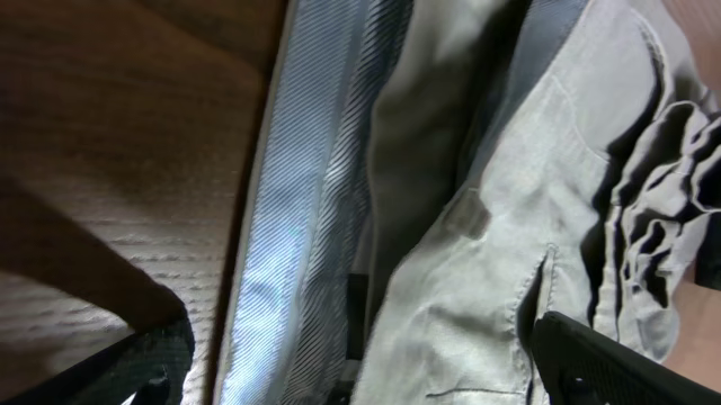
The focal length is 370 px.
Prompt: In the image seen by the wrist camera, must the arm shift upward or downward to aim at the waistband at column 299, row 226?
Response: Up

Prompt: Does the TCP fall short of the waistband at column 299, row 226 after 0.3 in along its heading?
Response: Yes

Prompt: You're trying to reach the waistband at column 299, row 226. Move left or right?
Response: Left

